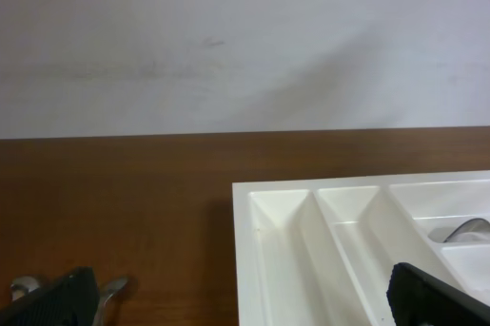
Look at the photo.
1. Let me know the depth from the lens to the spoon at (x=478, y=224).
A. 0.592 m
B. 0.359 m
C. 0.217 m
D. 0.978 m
B
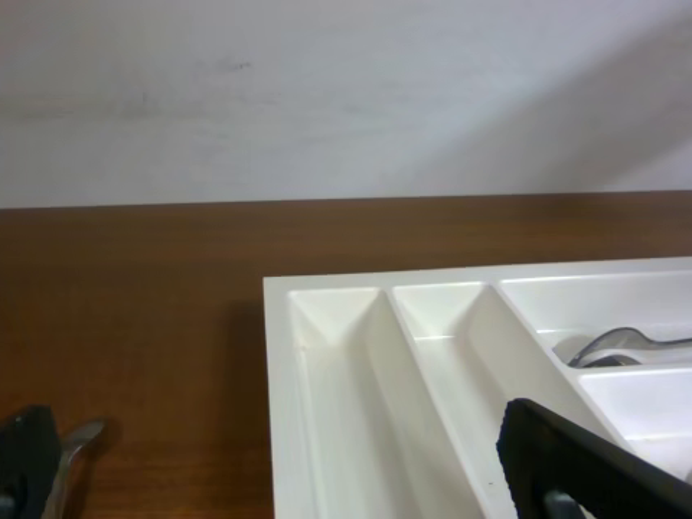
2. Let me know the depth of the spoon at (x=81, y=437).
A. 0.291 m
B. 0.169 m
A
